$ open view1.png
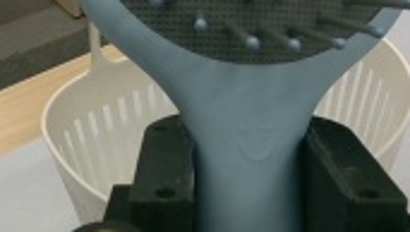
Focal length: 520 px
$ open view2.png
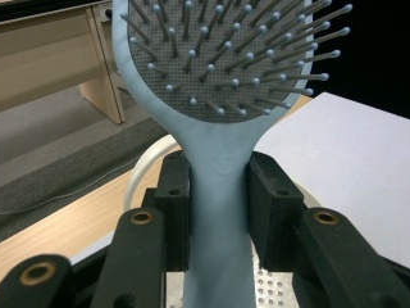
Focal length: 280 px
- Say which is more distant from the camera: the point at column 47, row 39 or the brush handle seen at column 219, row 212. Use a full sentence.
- In this photo, of the point at column 47, row 39 and the brush handle seen at column 219, row 212, the more distant one is the point at column 47, row 39.
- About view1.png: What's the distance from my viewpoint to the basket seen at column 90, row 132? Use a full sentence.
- The depth at the basket seen at column 90, row 132 is 24.5 centimeters.
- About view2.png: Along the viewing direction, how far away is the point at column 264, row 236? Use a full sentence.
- Judging by eye, the point at column 264, row 236 is 8.2 centimeters from the camera.
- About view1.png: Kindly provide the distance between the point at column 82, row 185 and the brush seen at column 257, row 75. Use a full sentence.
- The point at column 82, row 185 and the brush seen at column 257, row 75 sit about 11.6 centimeters from each other.
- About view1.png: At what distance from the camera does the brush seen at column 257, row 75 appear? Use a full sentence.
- Along the camera's viewing axis, the brush seen at column 257, row 75 is 9.0 centimeters out.
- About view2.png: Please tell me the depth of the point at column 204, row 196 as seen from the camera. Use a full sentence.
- The depth of the point at column 204, row 196 is 9.4 centimeters.
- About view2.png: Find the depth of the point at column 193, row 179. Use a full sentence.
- The z-distance from the camera to the point at column 193, row 179 is 9.5 centimeters.
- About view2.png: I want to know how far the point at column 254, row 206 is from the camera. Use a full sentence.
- The image puts the point at column 254, row 206 at a depth of 9.1 centimeters.
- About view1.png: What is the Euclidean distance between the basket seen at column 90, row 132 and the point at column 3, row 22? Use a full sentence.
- In the real scene, the basket seen at column 90, row 132 and the point at column 3, row 22 are separated by 174.0 centimeters, point to point.
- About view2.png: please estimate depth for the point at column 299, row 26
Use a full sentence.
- The range from the camera to the point at column 299, row 26 is 8.7 centimeters.
